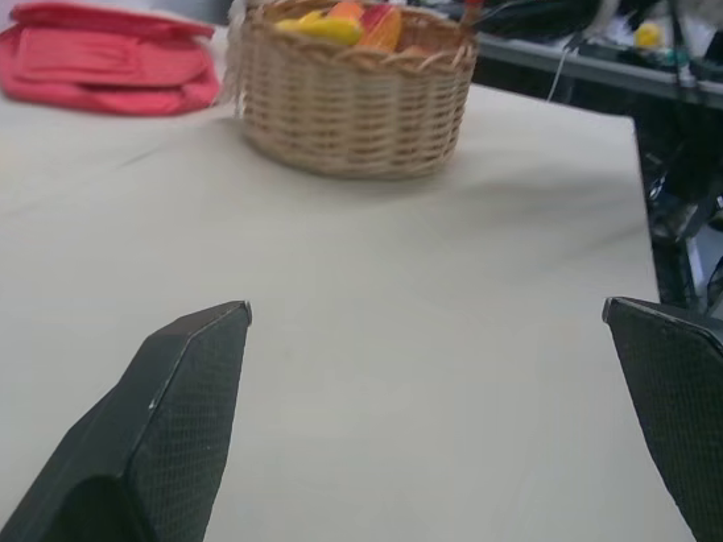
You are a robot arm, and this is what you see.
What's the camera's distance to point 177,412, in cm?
About 6.7 cm
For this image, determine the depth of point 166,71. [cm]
About 56.9 cm
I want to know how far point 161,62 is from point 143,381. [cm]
About 60.7 cm
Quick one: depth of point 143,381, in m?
About 0.067 m
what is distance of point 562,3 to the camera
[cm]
About 37.8 cm
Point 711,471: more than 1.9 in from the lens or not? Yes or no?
Yes
